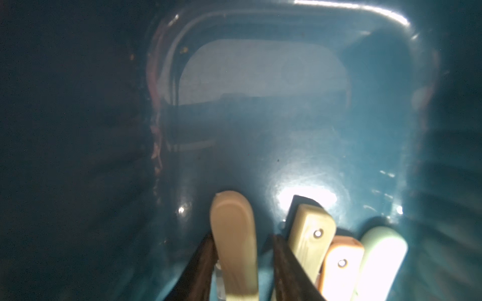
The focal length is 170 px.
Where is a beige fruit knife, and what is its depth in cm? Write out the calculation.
Location: (231, 211)
Edge pixels: (216, 248), (256, 244)
Span in pixels = sqrt((256 - 216)^2 + (248 - 244)^2) = 40 px
Physical span ≈ 2.0 cm
Distance = focal length * physical span / span in pixels = 170 * 2.0 / 40 = 8.5 cm
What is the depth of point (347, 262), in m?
0.090
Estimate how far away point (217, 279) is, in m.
0.093
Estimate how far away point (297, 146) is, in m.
0.087
